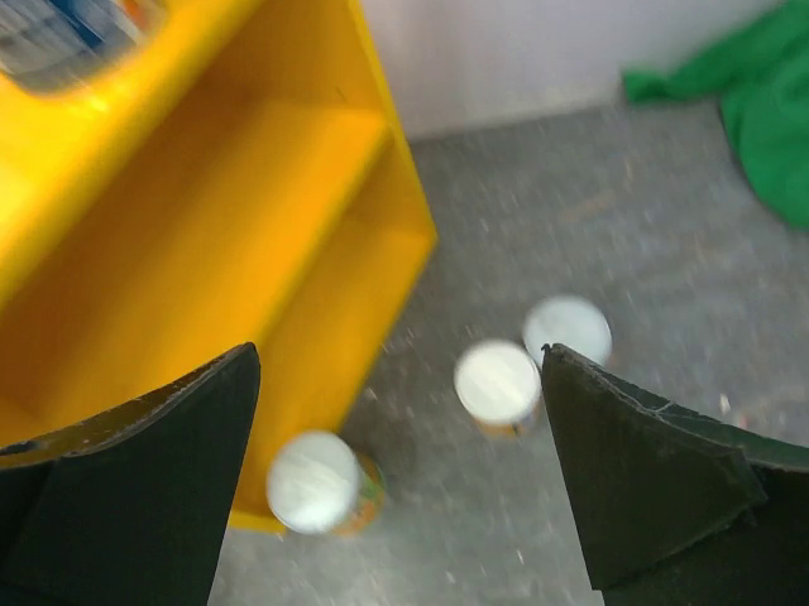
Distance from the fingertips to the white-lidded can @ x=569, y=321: 29.3 cm.
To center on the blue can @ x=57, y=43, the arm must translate left.
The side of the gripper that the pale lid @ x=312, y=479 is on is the left.
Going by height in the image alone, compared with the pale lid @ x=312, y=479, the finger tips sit higher.
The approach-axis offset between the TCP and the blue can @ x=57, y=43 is 13.9 cm.
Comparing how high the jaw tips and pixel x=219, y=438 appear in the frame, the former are higher.
